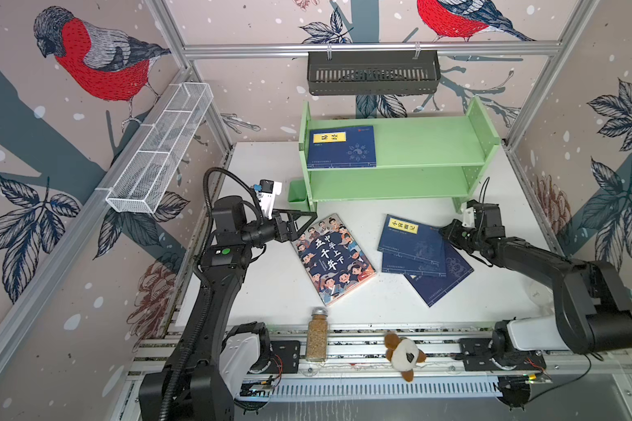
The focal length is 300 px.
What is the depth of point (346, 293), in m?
0.836
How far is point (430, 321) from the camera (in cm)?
80.2
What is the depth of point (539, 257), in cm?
55.1
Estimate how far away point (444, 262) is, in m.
0.886
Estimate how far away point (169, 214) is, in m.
0.903
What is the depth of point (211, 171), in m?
0.632
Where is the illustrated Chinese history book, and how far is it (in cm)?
(337, 266), 87.0 cm
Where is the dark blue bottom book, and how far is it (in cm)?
(431, 288), 84.5 cm
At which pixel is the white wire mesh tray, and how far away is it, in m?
(158, 161), 0.763 m
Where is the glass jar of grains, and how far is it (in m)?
(318, 332), 0.740 m
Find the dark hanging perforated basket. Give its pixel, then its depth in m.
(345, 72), 1.077 m
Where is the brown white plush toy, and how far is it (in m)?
(399, 350), 0.725 m
